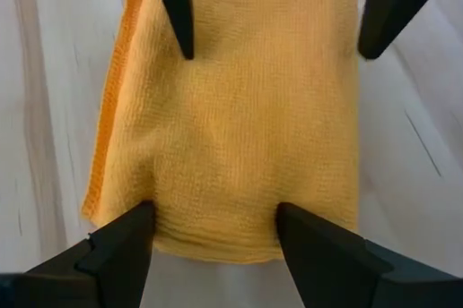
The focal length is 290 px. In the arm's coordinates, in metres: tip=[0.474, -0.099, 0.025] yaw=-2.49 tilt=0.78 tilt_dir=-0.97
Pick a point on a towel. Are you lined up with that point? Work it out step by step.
Towel: pixel (226, 140)
Going straight down, the gripper lands at: (216, 214)
Offset right in the picture ≈ 0.002 m
Offset up in the picture ≈ 0.025 m
Picture right, in the arm's axes = (cos(yaw), sin(yaw)) = (cos(-2.49), sin(-2.49)) = (-0.795, -0.606)
Picture up, in the arm's axes = (-sin(yaw), cos(yaw)) = (0.606, -0.795)
Move = offset right × picture right + offset up × picture up = 0.002 × (-0.795, -0.606) + 0.025 × (0.606, -0.795) = (0.014, -0.021) m
Target = tip + move = (0.474, -0.099) + (0.014, -0.021) = (0.488, -0.120) m
Distance to move = √(0.014² + (-0.021)²) = 0.025 m
Lined up (within 0.02 m)? 0.025 ≥ 0.02, so no
